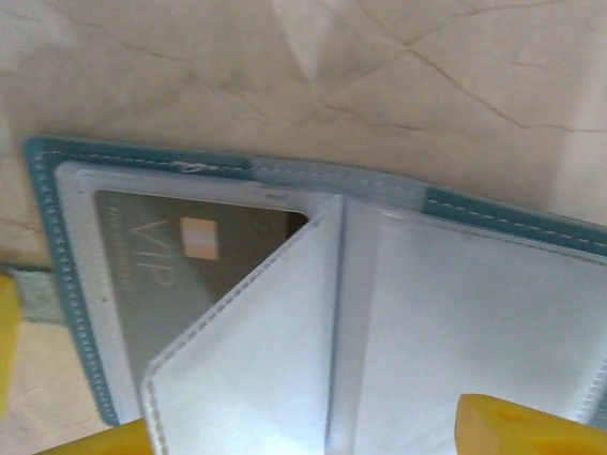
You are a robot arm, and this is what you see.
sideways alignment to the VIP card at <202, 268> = 1.5 inches left
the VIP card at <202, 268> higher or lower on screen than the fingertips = higher
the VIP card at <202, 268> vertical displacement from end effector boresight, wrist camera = 0.8 inches up
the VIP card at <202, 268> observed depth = 4.4 inches
